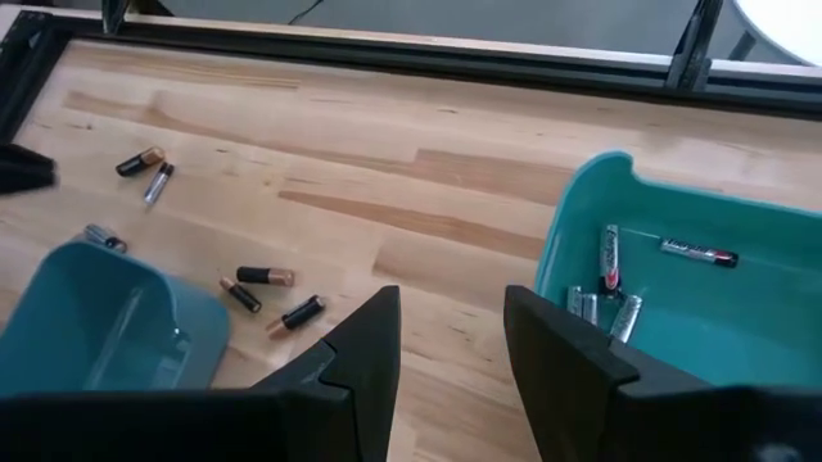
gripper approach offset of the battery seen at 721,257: 0.156 m.
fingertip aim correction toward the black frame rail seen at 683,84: Right 0.179 m, up 0.051 m.
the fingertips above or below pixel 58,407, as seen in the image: Above.
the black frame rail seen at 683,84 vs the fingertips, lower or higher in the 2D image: Higher.
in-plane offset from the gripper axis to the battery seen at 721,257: Right 0.190 m, down 0.056 m.
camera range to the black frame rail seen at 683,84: 0.297 m.
